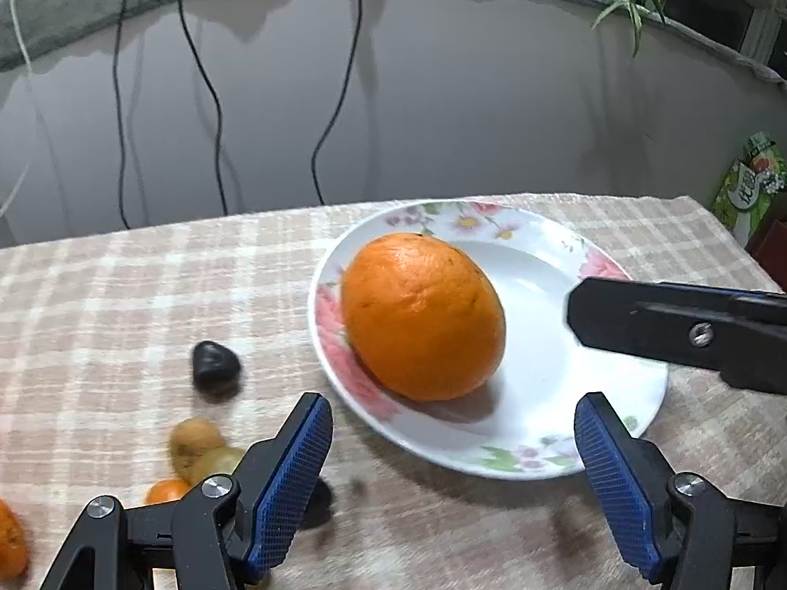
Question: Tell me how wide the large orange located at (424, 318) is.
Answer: 0.057 m.

